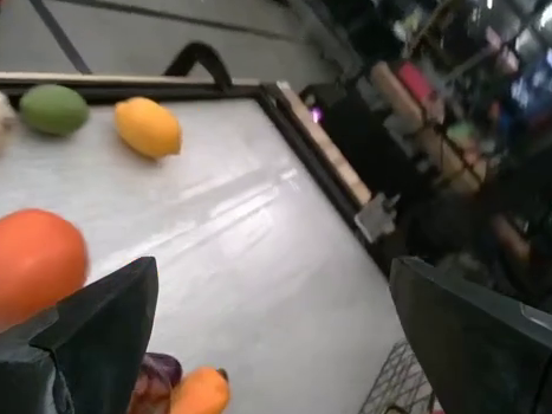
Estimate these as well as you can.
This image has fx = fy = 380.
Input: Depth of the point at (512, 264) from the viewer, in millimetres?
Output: 2153 millimetres.
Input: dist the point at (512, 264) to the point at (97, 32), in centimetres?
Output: 248.2 centimetres.
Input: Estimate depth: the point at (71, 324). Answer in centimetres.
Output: 6.4 centimetres.
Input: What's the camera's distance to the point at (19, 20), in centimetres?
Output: 150.4 centimetres.
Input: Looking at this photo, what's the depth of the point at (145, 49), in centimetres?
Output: 209.2 centimetres.
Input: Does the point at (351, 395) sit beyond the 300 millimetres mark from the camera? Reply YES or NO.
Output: YES.
